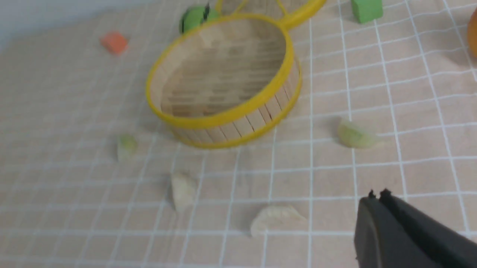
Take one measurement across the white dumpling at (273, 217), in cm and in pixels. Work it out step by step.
Actual size ≈ 5.2 cm
Opposite edges: (251, 224), (296, 210)
Size in pixels = √((296 - 251)² + (224 - 210)²) = 47 px
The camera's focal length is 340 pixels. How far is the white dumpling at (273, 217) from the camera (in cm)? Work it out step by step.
Depth = focal length × actual size / size in pixels = 340 × 5.2 / 47 = 37.6 cm
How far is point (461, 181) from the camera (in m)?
0.35
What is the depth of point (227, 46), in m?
0.57
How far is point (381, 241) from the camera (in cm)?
8.6
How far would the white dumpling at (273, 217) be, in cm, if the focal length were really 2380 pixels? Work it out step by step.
Depth = focal length × actual size / size in pixels = 2380 × 5.2 / 47 = 263.3 cm
